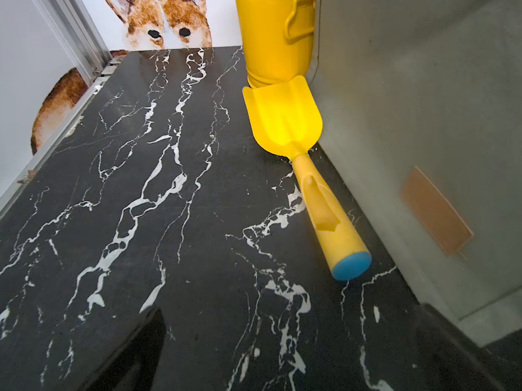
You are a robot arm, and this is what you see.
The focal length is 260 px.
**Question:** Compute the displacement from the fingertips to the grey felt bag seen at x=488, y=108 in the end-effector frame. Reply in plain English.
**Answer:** 8.1 centimetres to the right, 6.3 centimetres up and 4.3 centimetres forward in the gripper frame.

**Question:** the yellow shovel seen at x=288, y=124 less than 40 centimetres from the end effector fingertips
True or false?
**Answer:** true

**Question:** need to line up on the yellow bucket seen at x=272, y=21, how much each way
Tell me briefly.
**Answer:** Roughly 1.6 centimetres to the left and 9.8 centimetres up.

